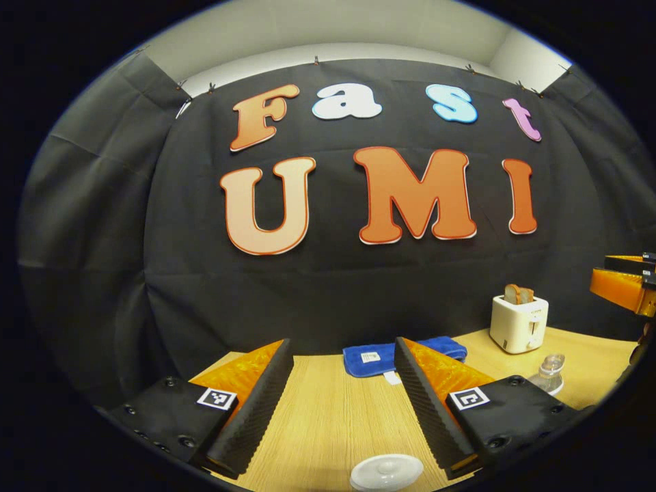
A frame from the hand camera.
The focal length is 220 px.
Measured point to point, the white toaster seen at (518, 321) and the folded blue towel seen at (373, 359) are 42 centimetres apart.
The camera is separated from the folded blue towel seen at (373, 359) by 52 centimetres.
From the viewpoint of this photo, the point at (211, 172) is 60 centimetres away.
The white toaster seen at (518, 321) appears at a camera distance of 35 centimetres.
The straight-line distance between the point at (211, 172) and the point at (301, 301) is 54 centimetres.
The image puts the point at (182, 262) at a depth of 59 centimetres.
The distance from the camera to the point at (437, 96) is 53 centimetres.
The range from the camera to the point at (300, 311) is 60 centimetres.
